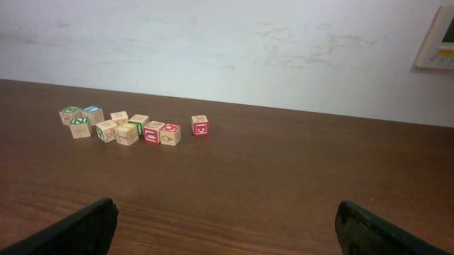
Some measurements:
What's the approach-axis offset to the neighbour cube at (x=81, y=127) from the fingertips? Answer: 12.7 in.
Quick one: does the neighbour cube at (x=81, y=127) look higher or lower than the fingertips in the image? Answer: Higher.
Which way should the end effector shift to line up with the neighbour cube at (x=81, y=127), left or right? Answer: Left.
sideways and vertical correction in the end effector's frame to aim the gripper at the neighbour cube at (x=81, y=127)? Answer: 10.9 in to the left and 4.4 in down.
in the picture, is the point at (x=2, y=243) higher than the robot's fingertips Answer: No.
